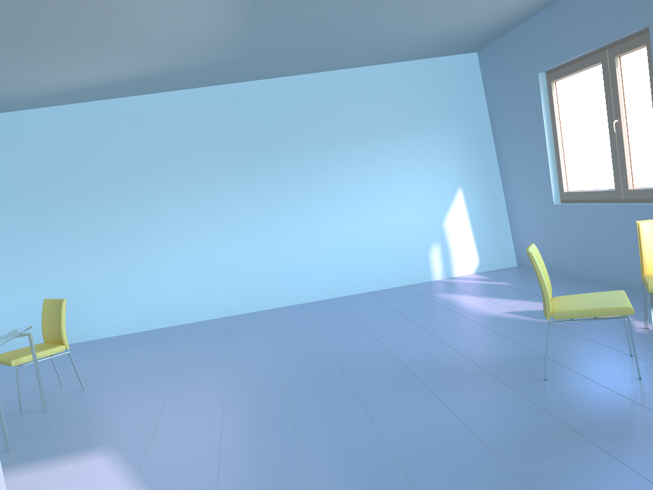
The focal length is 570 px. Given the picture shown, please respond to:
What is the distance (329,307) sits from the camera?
19.2 ft

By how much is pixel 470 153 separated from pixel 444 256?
1229 millimetres

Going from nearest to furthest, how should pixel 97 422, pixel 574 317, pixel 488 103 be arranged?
pixel 574 317, pixel 97 422, pixel 488 103

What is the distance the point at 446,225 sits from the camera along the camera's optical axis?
640 cm

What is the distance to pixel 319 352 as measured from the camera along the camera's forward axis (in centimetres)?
426

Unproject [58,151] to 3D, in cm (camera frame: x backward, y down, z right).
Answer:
(-590, -98, -279)

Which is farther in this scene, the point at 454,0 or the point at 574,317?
the point at 454,0

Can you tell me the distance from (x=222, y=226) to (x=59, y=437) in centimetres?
311

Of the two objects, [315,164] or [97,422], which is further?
[315,164]

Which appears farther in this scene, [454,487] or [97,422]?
[97,422]

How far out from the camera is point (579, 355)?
3340mm

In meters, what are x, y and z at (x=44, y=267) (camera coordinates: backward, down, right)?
(-5.97, 0.24, -2.97)

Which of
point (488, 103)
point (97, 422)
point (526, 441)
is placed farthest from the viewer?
point (488, 103)

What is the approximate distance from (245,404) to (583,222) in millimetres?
3469

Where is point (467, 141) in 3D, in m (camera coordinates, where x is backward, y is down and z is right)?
(-6.50, -1.18, 1.62)

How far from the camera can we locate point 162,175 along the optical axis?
19.8 feet

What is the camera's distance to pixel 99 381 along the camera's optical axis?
4.40m

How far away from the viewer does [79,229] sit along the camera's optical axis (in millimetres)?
5969

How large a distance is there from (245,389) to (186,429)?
0.59m

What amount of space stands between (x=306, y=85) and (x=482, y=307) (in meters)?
3.14

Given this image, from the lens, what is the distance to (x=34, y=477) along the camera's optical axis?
2.84 meters

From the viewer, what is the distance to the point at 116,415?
357 centimetres

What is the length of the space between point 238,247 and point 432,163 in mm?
2381
